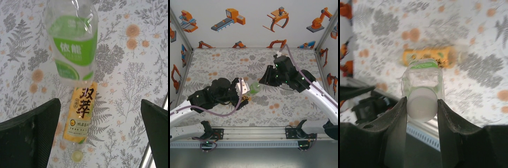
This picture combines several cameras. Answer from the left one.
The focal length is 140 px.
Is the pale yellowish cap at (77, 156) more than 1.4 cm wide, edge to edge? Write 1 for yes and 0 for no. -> 1
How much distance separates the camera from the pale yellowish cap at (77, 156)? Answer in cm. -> 38.4
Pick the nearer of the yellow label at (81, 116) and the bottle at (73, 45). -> bottle
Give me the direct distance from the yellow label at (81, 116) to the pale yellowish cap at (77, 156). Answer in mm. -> 132
